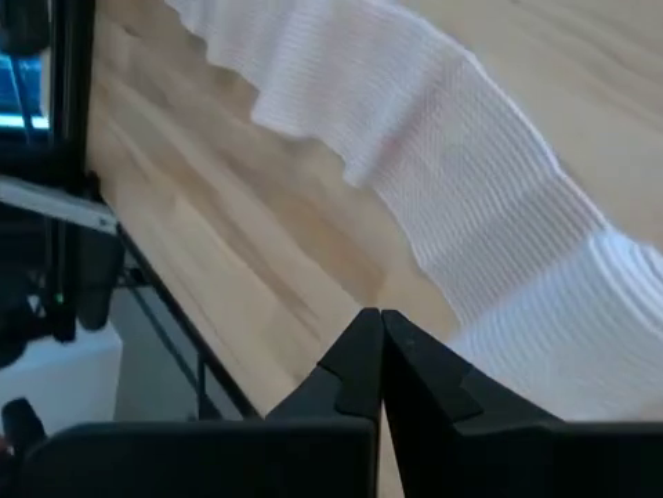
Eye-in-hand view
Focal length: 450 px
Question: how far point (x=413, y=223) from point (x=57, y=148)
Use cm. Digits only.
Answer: 48.3

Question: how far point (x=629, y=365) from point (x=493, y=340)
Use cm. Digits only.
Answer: 5.1

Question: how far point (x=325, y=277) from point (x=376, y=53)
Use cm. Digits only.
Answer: 12.5

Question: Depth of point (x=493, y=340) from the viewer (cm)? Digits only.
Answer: 19.3

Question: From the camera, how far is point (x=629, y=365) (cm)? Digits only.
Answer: 15.7

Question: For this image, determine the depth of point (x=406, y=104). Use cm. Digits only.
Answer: 21.0

